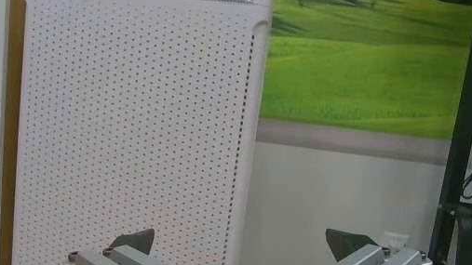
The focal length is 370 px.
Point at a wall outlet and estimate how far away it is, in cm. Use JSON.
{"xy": [393, 240], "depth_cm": 126.7}
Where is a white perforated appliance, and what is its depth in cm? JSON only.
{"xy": [142, 70], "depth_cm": 79.6}
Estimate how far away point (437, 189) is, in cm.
122.9
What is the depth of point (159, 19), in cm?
77.8
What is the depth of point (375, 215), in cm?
127.0
